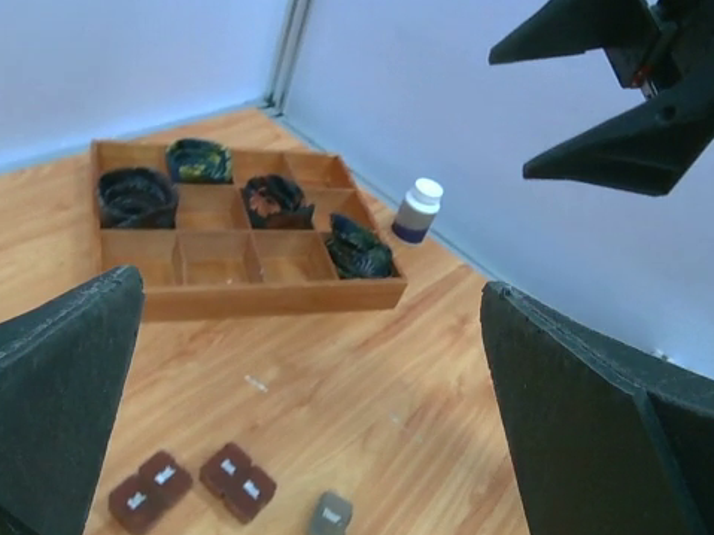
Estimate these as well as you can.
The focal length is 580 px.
Question: My fingers vs the small grey box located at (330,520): how far apart, left to right? Tell me briefly.
Answer: 1.5 cm to the right, approximately.

Question: How far forward of the tool tip is the small grey box, along the tool axis? Tell me briefly.
Answer: Looks like 2.9 cm.

